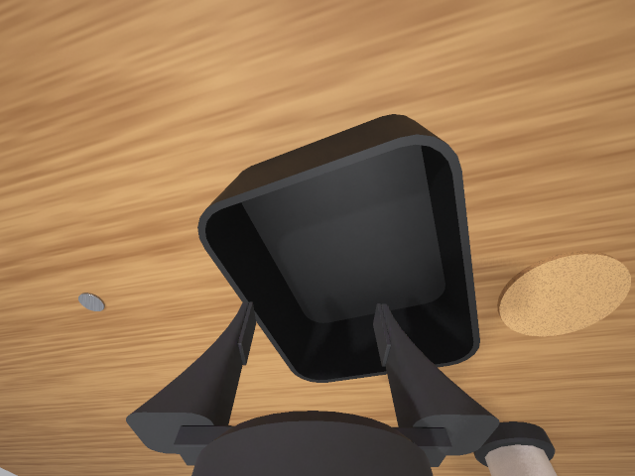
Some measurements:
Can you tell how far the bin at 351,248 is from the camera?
Looks like 8.1 inches.
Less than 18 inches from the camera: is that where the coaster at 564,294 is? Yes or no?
yes
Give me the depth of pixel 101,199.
Looks like 8.0 inches.
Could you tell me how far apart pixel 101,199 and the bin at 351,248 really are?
Roughly 7.6 inches in a straight line.
